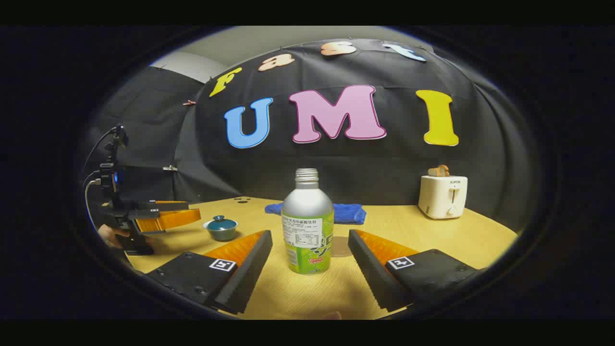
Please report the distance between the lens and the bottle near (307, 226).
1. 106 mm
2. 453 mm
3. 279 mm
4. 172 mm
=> 4
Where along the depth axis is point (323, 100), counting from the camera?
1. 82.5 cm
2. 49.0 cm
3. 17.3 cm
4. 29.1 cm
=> 2
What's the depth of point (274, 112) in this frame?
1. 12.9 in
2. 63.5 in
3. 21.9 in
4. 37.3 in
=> 3
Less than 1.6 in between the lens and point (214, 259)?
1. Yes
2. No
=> 2
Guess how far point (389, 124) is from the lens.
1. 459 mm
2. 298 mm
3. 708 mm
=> 1
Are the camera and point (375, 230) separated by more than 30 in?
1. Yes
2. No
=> 2
